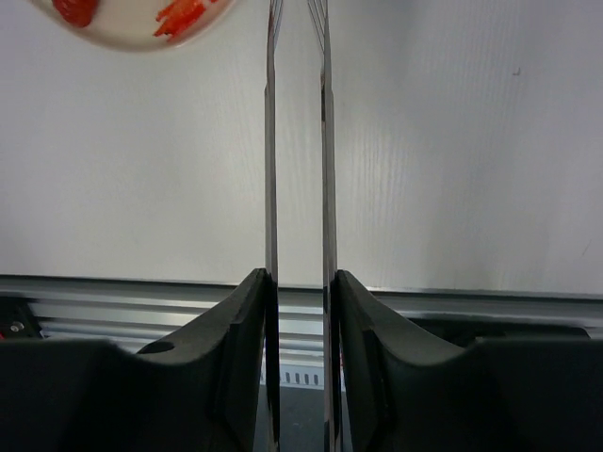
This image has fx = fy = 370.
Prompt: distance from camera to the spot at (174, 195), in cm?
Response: Maybe 33.4 cm.

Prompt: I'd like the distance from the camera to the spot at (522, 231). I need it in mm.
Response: Around 304 mm.

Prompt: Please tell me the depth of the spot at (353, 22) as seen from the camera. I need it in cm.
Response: Somewhere near 24.5 cm.

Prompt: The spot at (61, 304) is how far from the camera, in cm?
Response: The camera is 43.3 cm from the spot at (61, 304).

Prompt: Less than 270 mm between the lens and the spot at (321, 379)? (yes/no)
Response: No.

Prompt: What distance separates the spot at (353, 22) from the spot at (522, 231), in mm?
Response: Estimated: 212 mm.

